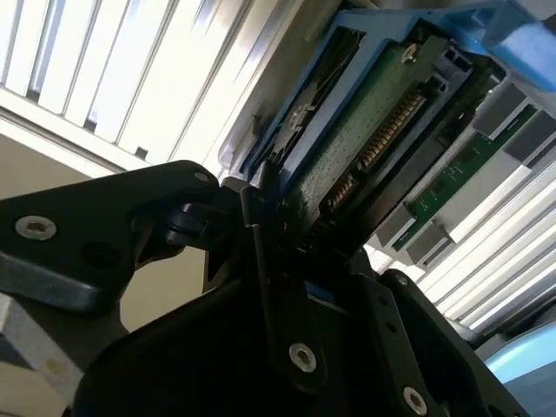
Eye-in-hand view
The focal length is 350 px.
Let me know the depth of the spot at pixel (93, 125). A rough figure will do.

261 mm

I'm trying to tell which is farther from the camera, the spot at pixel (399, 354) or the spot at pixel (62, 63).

the spot at pixel (62, 63)

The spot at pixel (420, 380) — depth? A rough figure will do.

76 mm

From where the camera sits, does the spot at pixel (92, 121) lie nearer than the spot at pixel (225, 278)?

no

